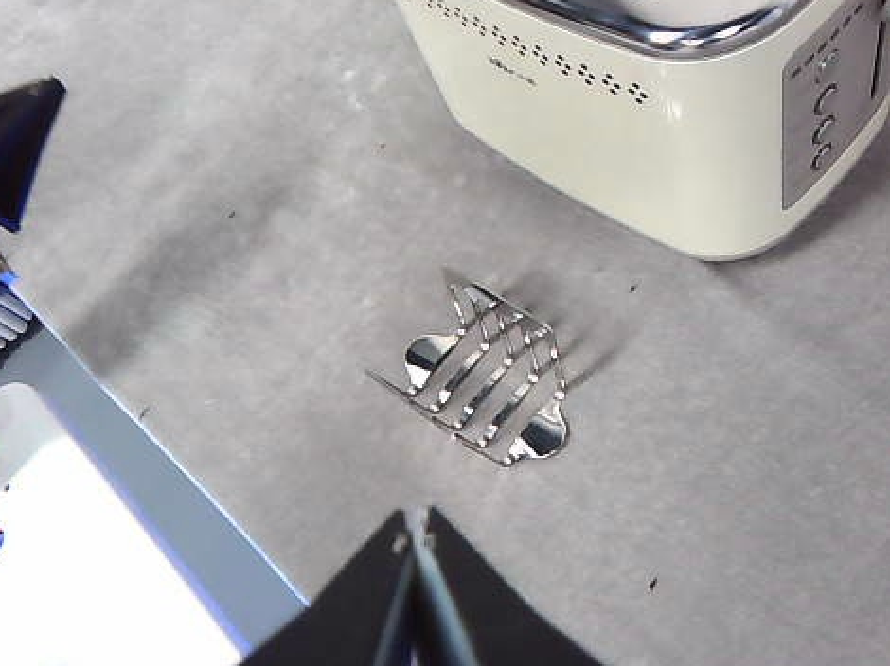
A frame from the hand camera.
What is the toaster's position relative to the fingertips, in the tool frame, in cm? Roughly is fine. Just the number. Count left and up and forward as positive.
Answer:
-11, +5, +25
